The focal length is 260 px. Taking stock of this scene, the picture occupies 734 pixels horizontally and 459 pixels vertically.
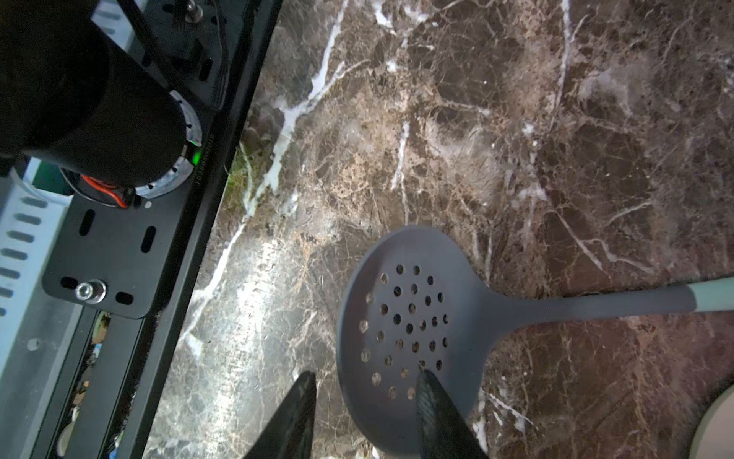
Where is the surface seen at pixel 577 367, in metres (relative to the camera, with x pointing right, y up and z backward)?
(0.134, -0.077, -0.161)

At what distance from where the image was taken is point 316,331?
162 millimetres

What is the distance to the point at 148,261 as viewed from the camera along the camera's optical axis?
6.15 inches

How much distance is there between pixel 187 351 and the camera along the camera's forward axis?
160 mm

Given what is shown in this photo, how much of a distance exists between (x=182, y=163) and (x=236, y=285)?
7.7 centimetres

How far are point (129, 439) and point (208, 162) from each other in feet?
0.54

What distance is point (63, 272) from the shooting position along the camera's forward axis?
15.5 cm

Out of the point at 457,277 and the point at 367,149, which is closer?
the point at 457,277

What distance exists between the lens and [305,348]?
0.16 m

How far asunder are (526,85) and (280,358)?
0.24m

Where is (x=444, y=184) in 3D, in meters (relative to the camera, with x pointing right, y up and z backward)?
(0.055, 0.033, -0.174)

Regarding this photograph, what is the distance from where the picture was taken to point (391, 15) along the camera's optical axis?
0.619ft

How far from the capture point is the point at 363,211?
17.1cm

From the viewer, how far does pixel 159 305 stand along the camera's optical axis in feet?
0.52

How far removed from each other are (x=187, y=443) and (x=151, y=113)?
0.582ft

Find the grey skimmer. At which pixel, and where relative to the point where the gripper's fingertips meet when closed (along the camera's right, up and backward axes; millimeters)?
(408,325), offset (24, 5, -46)
